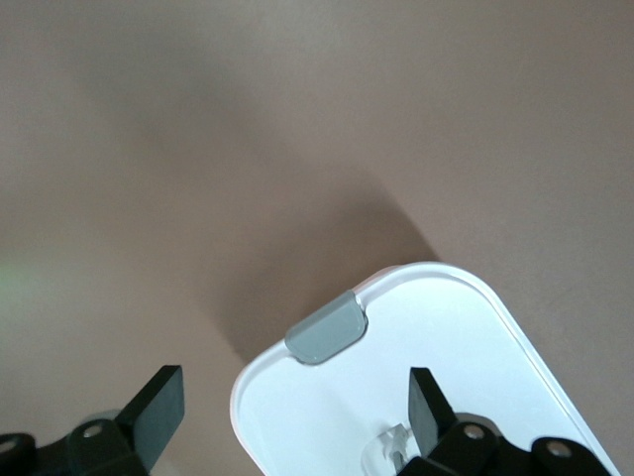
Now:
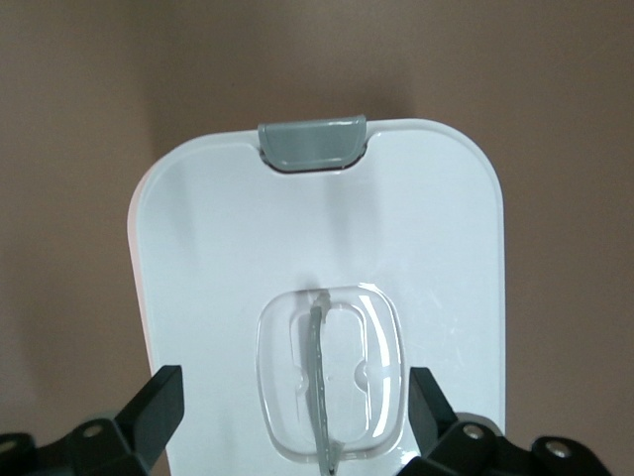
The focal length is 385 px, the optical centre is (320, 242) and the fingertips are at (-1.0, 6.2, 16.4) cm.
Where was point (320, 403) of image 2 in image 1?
out of view
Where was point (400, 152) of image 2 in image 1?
[394, 306]
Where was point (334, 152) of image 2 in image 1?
[346, 333]
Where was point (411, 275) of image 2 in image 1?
[454, 385]
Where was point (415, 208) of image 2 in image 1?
[429, 338]
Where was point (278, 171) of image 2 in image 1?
[316, 364]
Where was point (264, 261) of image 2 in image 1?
[342, 426]
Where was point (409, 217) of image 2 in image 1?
[428, 346]
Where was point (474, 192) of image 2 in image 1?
[468, 306]
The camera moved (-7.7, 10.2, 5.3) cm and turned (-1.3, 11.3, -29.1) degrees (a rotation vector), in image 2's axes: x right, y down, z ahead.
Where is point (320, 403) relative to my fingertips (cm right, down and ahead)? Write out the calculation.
In image 1: out of view, so can't triangulate
Depth by eye ≈ 26.2 cm
Right of the camera = (x − centre x) × depth ÷ focal length = (320 − 320) × 26.2 ÷ 385 = 0.0 cm
Down from the camera = (y − centre y) × depth ÷ focal length = (403 − 242) × 26.2 ÷ 385 = 11.0 cm
From the fingertips = (right, down, depth) − fingertips = (0.0, 11.0, 26.2) − (-1.0, 6.2, 16.4) = (1.0, 4.8, 9.8) cm
Would the fingertips close on that exact spot? no
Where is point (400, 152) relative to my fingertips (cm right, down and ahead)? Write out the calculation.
In image 1: (394, 306)
Lens distortion: small
Without the rotation = (394, 306) rotated by (1.3, -11.3, 29.1) degrees = (283, 306)
Disparity in y = 306 − 152 = 154 px
Pixels from centre = 306 − 242 = 64 px
Depth = (focal length × move down − pixels from centre × move ahead) ÷ disparity = (385 × 10.2 − 64 × 5.3) ÷ 154 = (3927 − 339.2) ÷ 154 = 3587.8 ÷ 154 = 23.3 cm
Right of the camera = (x − centre x) × depth ÷ focal length = (400 − 320) × 23.3 ÷ 385 = 4.8 cm
Down from the camera = (y − centre y) × depth ÷ focal length = (152 − 242) × 23.3 ÷ 385 = -5.4 cm
From the fingertips = (right, down, depth) − fingertips = (4.8, -5.4, 23.3) − (-1.0, 6.2, 16.4) = (5.8, -11.6, 6.9) cm
Would the fingertips close on that exact spot? no
